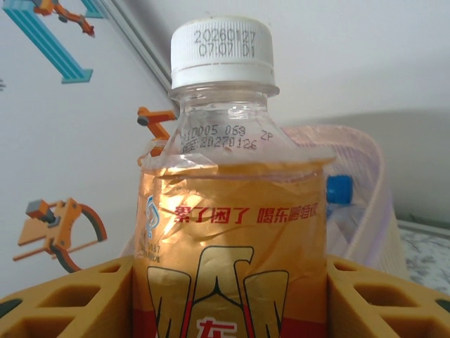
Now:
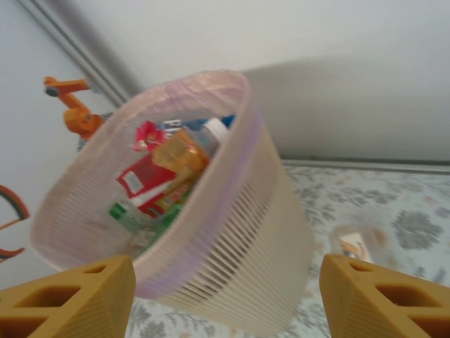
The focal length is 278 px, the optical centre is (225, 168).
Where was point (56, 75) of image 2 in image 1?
[147, 104]
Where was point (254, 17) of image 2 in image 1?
[369, 61]
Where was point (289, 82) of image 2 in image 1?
[399, 132]
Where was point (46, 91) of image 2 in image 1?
[138, 121]
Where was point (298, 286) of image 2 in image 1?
out of view
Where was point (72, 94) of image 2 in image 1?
[159, 124]
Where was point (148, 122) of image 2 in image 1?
hidden
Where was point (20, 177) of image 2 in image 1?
[104, 200]
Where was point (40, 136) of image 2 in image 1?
[126, 163]
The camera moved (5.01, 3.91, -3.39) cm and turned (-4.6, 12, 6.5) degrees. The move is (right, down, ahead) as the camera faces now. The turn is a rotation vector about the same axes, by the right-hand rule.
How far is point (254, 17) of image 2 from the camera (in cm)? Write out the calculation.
In image 1: (369, 61)
Lens distortion: small
Without the rotation = (369, 61) rotated by (4.6, -12, -6.5) degrees = (292, 32)
Disparity in x = 292 - 254 = 38 px
Pixels from centre = 292 - 225 = 67 px
Depth = (focal length · move right - pixels from centre · move ahead) / disparity = (278 · 5.01 - 67 · (-3.39)) / 38 = (1392.78 - (-227.13)) / 38 = 1619.91 / 38 = 42.6 cm
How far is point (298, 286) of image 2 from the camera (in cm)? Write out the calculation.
In image 1: out of view, so can't triangulate
Depth by eye ≈ 38.7 cm
